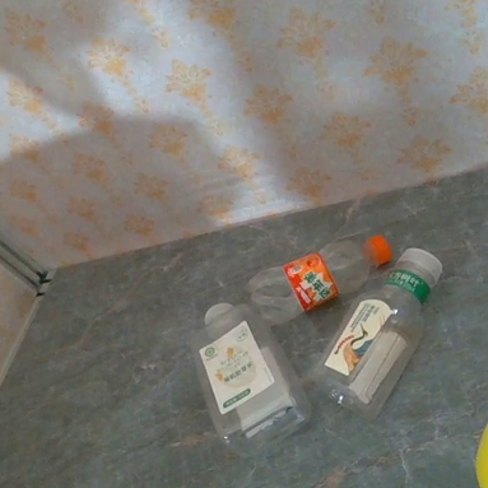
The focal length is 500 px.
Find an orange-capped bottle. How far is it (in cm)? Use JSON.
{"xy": [312, 282], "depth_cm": 51.7}
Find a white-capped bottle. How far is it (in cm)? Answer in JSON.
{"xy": [376, 342], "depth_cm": 43.0}
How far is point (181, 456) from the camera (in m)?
0.52
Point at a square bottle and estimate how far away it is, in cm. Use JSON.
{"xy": [249, 380], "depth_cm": 47.6}
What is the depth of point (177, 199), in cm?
71.9
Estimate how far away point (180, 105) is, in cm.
59.0
